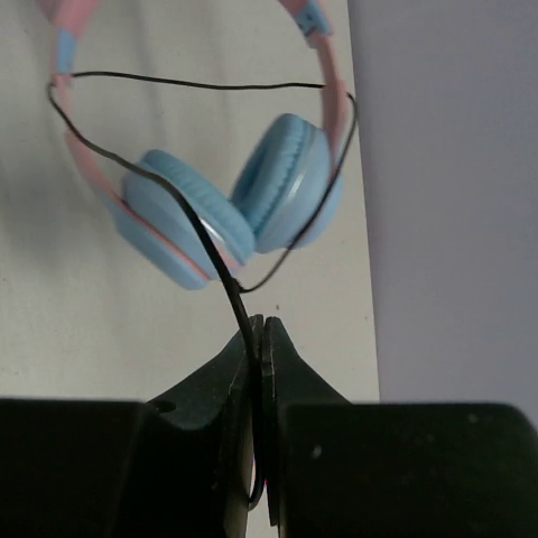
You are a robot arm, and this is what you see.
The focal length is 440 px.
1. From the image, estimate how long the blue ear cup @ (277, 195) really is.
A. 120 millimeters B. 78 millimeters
B. 78 millimeters
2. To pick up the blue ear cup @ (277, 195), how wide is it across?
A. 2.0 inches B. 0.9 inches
A. 2.0 inches
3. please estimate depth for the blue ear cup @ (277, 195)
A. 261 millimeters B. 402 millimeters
A. 261 millimeters
